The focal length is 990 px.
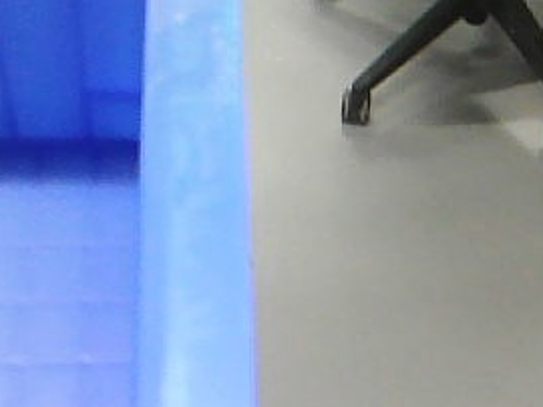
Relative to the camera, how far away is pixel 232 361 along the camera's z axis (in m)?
0.099

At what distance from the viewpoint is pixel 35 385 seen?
28.0 centimetres

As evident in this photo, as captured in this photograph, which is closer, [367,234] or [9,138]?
[9,138]

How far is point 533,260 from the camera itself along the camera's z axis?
1.590 meters

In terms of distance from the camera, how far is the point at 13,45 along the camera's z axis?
0.293 metres

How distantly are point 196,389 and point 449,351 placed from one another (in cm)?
140.8

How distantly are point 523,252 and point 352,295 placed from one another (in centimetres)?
28.0

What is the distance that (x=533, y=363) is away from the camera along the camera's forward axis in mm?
1458

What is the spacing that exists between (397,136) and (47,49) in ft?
4.930

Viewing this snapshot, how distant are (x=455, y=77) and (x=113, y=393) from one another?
5.337 ft

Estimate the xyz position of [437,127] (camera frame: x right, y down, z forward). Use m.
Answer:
(0.285, -0.130, 1.783)

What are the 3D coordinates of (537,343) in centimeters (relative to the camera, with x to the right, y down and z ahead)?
(38.4, 20.5, 148.3)

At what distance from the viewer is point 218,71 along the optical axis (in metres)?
0.125

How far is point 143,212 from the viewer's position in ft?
0.489

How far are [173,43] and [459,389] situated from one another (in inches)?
53.31

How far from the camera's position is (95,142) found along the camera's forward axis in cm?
35.4

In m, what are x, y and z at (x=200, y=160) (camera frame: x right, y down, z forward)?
(-0.008, -0.005, 0.117)

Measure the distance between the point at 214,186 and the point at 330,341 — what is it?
54.55 inches

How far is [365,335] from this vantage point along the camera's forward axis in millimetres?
1489
